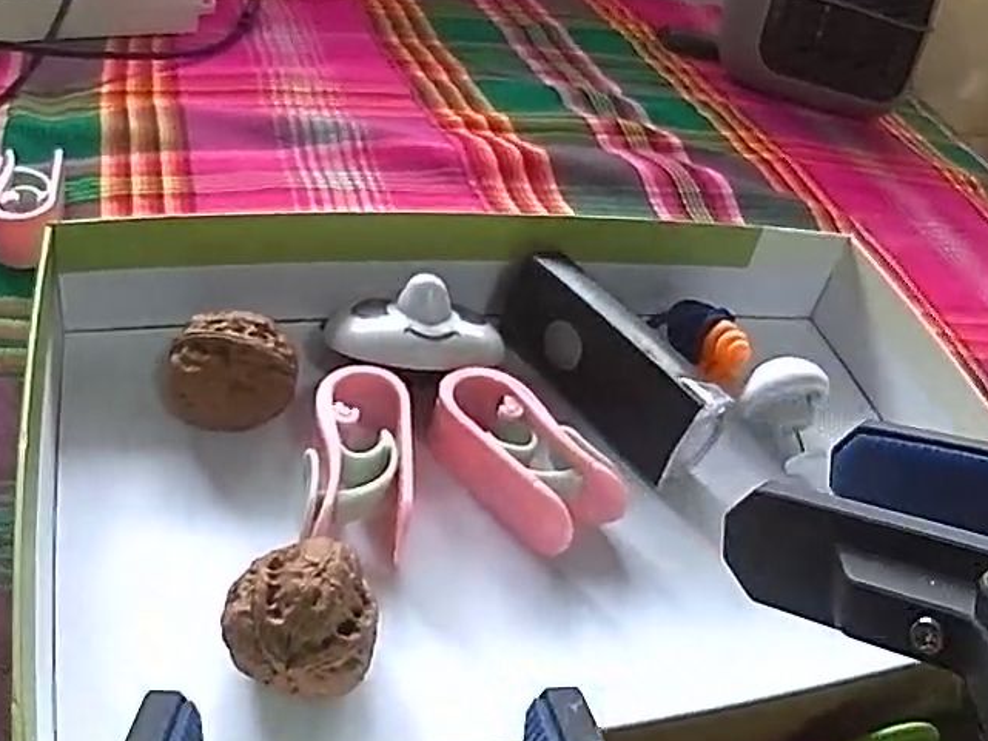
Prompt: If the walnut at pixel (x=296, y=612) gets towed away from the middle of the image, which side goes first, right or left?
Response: left

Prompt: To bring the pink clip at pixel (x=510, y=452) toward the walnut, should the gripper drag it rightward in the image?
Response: no

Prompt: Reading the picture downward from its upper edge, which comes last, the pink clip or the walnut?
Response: the walnut

